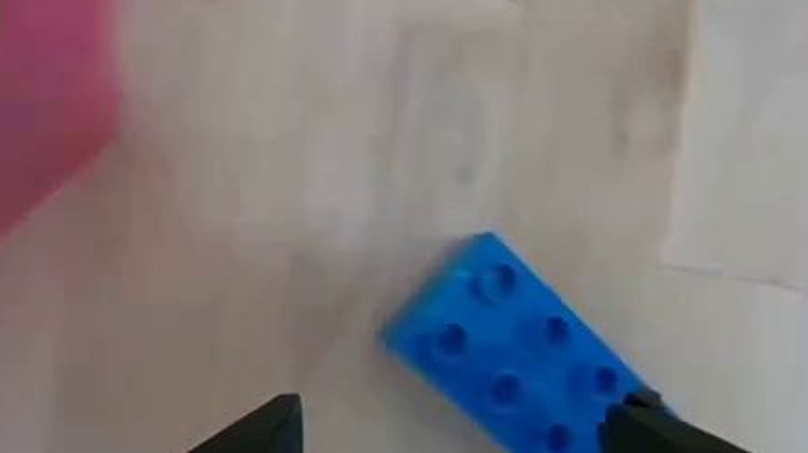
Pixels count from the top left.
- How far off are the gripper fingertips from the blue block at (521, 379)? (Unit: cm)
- ~2.4 centimetres
